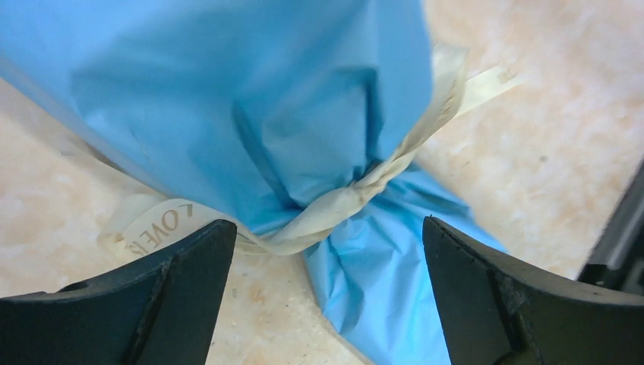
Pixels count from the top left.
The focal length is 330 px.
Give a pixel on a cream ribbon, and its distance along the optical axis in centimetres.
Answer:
x=342, y=201, 18.9 cm
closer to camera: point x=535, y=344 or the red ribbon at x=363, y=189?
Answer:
There isn't a red ribbon in this view.
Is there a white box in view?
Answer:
no
